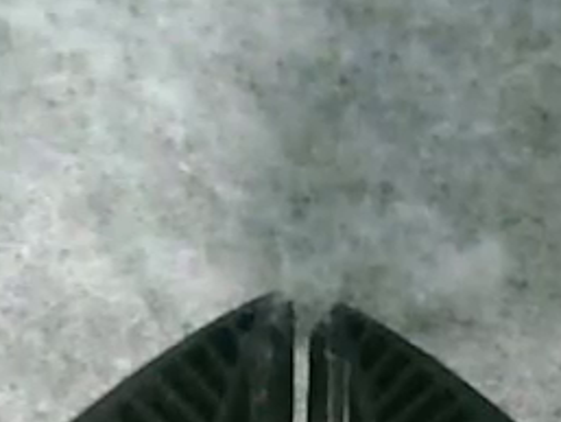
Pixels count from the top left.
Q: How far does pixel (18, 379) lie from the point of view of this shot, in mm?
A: 133 millimeters from the camera.
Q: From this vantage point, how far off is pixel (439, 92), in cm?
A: Looks like 11.0 centimeters.
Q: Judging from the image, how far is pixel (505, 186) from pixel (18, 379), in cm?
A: Around 6.8 centimeters.
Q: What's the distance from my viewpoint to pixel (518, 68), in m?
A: Around 0.108 meters.
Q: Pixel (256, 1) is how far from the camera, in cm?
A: Its depth is about 10.8 centimeters.
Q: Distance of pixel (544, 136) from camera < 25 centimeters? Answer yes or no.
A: yes
